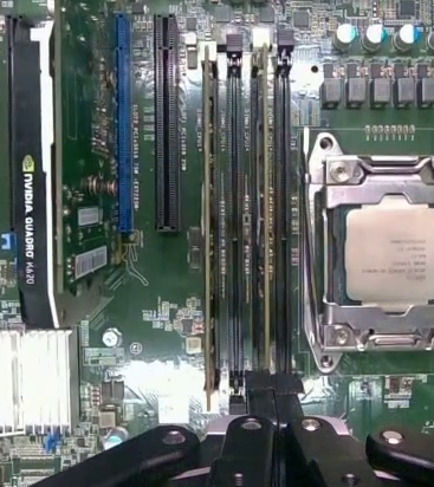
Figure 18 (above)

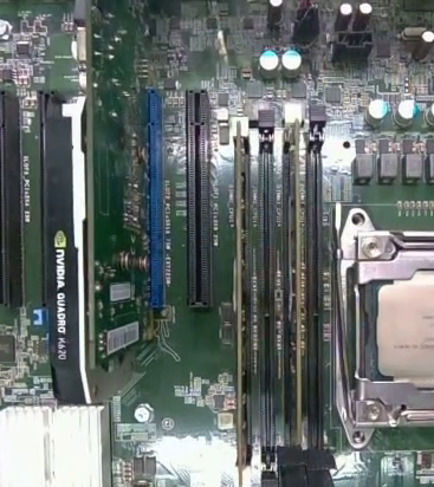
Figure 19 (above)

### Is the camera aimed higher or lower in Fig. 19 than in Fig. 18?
Higher.

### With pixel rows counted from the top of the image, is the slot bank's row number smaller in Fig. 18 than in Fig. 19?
Yes.

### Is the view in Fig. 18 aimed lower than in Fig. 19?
Yes.

